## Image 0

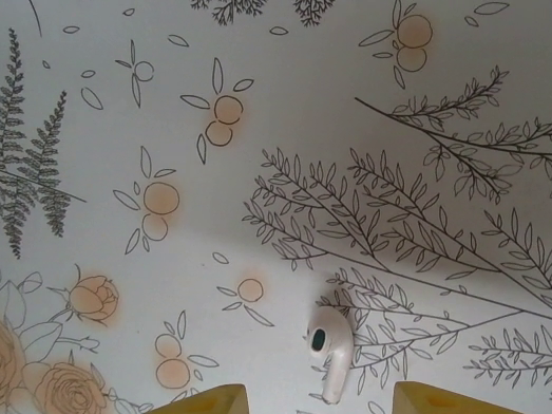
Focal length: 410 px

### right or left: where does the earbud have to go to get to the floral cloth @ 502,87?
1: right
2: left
1

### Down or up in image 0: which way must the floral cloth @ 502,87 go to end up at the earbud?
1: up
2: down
2

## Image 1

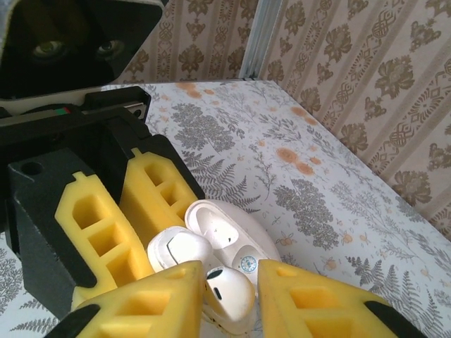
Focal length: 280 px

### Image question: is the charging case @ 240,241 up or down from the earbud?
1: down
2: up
2

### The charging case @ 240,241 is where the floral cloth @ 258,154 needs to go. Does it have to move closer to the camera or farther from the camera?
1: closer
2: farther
1

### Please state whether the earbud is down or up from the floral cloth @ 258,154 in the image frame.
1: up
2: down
2

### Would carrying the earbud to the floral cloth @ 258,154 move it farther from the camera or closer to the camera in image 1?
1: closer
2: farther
2

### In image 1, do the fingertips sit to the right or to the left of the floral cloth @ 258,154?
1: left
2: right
1

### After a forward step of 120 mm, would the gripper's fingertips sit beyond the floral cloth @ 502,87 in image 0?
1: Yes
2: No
1

